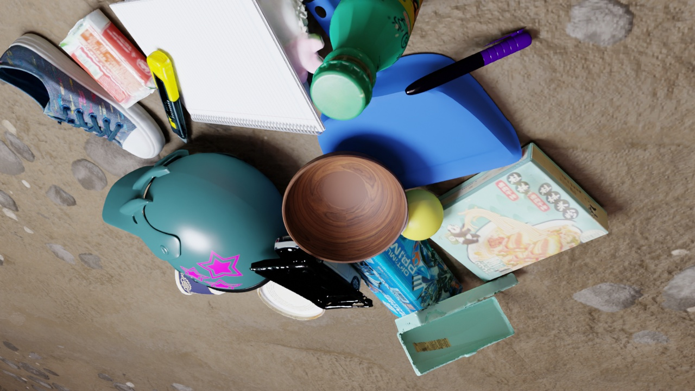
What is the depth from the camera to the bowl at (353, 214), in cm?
61.0
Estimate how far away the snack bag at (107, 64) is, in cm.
65.0
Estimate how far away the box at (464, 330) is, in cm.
71.2
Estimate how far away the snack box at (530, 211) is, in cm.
64.9
